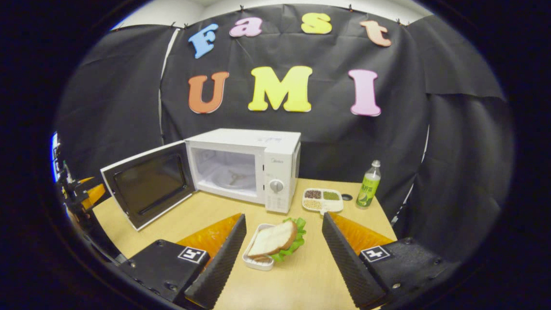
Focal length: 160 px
[request] Determine whether point (229,198) is positioned farther from the camera than the green bottle at (369,187). Yes or no?
[reply] yes
[request] Find the distance between the small white dish at (258,260) and the camera. [millimetres] No need to be exact.
[reply] 264 mm
[request] Give the depth of point (249,181) relative to the camera. [millimetres] No need to be exact.
[reply] 656 mm
[request] What's the distance to point (311,57) from the camera position? [millimetres] No need to be exact.
[reply] 673 mm
[request] What's the depth to point (234,136)? [millimetres] No need to be exact.
[reply] 618 mm
[request] distance from camera to point (292,61)? [millimetres] No need to be exact.
[reply] 710 mm
[request] How far does the camera sit from point (248,63)? [millimetres] No need to be exact.
[reply] 774 mm
